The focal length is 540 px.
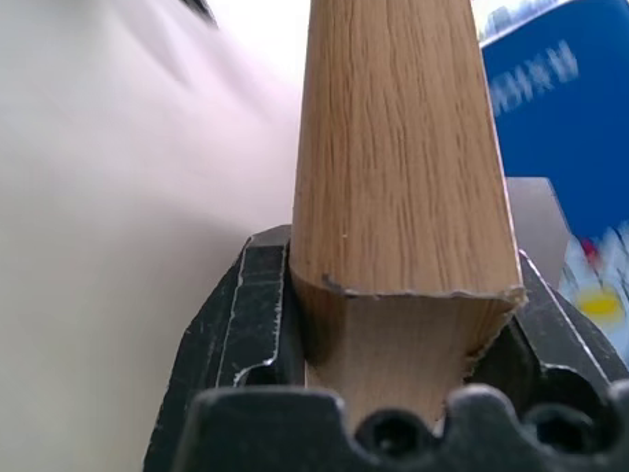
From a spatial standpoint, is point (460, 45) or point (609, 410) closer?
point (609, 410)

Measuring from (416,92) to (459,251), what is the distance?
0.027 m

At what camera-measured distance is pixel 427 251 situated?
66 millimetres

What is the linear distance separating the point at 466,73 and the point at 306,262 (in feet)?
0.129

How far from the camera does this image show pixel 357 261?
6.6 centimetres

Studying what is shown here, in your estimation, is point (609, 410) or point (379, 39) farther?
point (379, 39)

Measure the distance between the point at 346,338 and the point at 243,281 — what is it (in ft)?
0.055

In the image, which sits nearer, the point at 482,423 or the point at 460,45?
the point at 482,423

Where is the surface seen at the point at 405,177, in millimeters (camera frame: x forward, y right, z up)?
(72, 12, 8)

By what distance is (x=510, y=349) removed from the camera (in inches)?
2.67

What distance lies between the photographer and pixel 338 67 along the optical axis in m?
0.082

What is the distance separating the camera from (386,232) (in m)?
0.068

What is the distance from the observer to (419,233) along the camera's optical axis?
6.7 cm

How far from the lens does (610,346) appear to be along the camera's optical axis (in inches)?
2.55

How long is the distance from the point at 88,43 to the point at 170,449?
180mm

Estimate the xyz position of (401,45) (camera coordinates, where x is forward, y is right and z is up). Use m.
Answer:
(0.085, 0.014, 0.030)

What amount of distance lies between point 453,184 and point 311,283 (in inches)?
0.90

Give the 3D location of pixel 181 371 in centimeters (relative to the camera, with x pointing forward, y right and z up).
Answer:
(6.4, -1.6, -1.6)

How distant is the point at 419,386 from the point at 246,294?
0.100ft

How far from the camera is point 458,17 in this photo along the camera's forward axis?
0.089 metres

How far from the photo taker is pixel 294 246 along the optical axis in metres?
0.072
